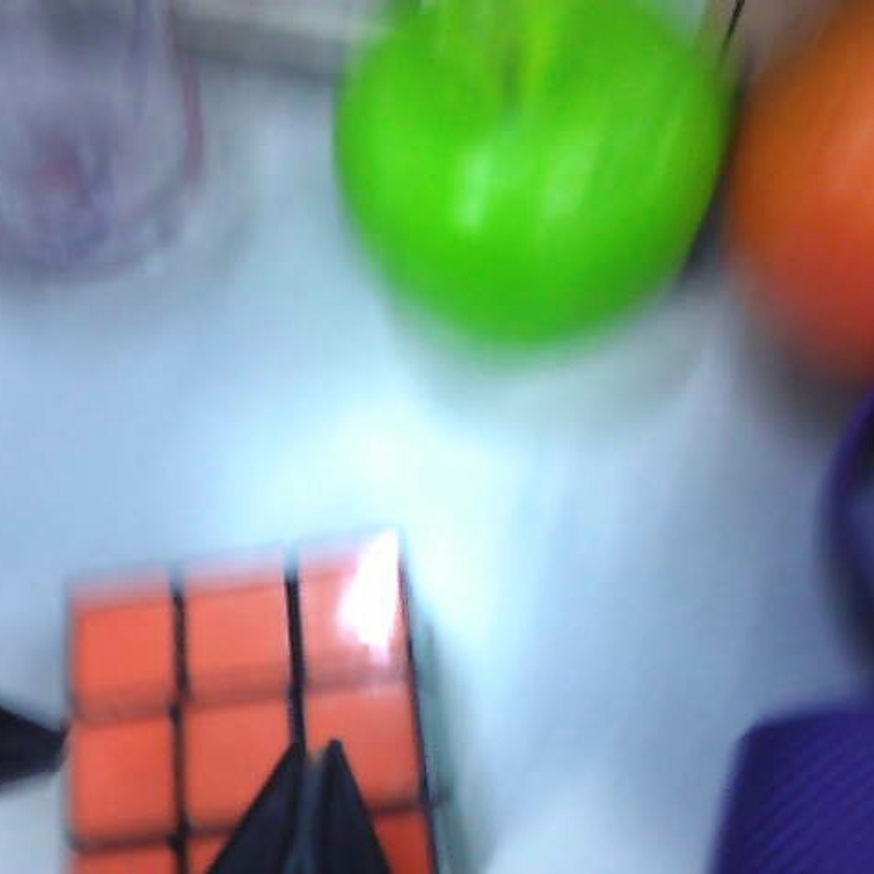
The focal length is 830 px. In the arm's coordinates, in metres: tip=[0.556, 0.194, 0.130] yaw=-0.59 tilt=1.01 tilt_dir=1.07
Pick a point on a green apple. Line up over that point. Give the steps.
Green apple: pixel (532, 144)
Where the gripper would land: (371, 780)
Offset right in the picture ≈ 0.031 m
Offset up in the picture ≈ 0.107 m
Picture right, in the arm's axes = (cos(yaw), sin(yaw)) = (cos(-0.59), sin(-0.59)) = (0.831, -0.556)
Picture up, in the arm's axes = (-sin(yaw), cos(yaw)) = (0.556, 0.831)
Move = offset right × picture right + offset up × picture up = 0.031 × (0.831, -0.556) + 0.107 × (0.556, 0.831) = (0.085, 0.072) m
Target = tip + move = (0.556, 0.194) + (0.085, 0.072) = (0.641, 0.266) m
Length of the move = √(0.085² + 0.072²) = 0.111 m
Lined up before moving (within 0.02 m)? 0.111 ≥ 0.02, so no
